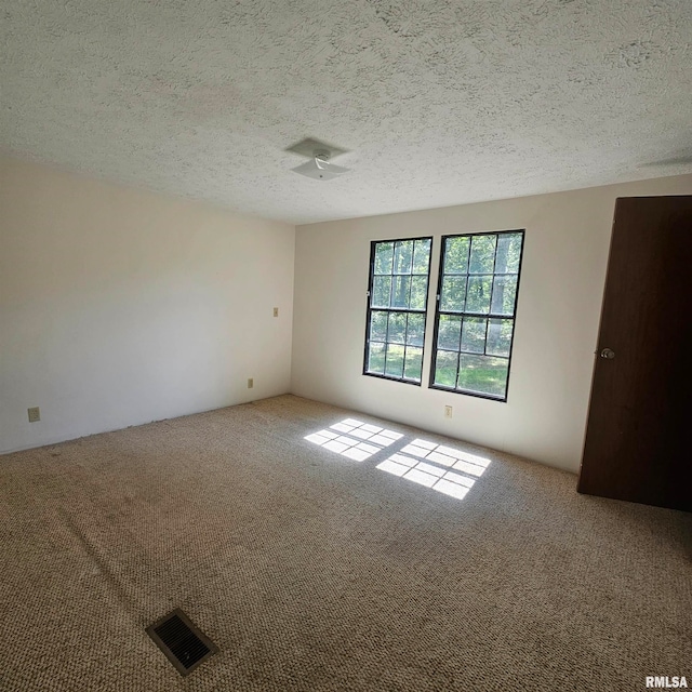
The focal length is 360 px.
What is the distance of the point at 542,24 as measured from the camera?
3.84ft

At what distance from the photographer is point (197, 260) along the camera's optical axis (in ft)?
12.4

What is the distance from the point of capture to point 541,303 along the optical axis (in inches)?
118

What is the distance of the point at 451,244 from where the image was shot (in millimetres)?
3504

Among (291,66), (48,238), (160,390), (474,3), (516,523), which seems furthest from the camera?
(160,390)

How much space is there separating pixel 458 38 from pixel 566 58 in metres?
0.43

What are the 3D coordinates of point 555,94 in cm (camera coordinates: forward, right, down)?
(155, 91, -109)

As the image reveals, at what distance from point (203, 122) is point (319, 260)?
2599 millimetres

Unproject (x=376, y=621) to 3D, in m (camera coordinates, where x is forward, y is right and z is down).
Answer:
(1.52, 0.13, 1.17)

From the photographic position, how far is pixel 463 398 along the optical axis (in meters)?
3.47

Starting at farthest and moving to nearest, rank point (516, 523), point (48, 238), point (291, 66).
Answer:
point (48, 238) > point (516, 523) > point (291, 66)

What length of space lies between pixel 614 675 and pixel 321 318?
3808 mm

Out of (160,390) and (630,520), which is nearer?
(630,520)

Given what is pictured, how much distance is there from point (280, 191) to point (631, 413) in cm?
322

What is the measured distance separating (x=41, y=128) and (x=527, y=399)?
394 cm

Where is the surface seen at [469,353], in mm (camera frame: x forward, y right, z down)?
(3455, 1198, 68)

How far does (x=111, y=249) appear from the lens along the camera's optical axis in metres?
3.19

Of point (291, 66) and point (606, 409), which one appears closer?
point (291, 66)

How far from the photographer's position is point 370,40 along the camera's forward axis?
127 centimetres

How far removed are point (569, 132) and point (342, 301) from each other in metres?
2.77

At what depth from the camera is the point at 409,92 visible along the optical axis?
5.16ft

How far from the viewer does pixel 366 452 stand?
3.16 metres

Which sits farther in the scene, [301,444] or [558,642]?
[301,444]
